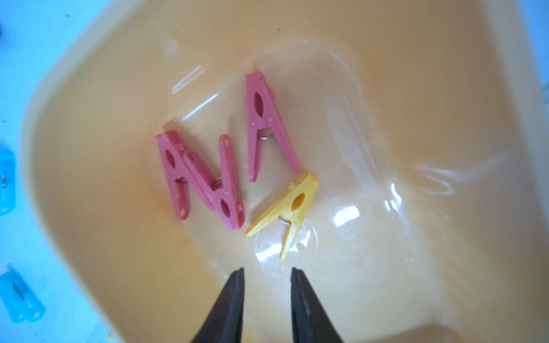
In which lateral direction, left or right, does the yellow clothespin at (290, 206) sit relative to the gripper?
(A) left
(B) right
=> (B)
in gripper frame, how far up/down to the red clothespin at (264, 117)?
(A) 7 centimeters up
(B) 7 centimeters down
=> (A)
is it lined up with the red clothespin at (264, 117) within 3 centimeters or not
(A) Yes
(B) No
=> (B)
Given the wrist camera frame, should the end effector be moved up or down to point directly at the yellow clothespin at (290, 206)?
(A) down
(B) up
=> (B)
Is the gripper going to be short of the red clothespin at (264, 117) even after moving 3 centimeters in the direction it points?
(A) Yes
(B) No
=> (A)
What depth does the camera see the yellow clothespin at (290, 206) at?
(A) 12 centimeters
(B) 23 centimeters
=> (A)
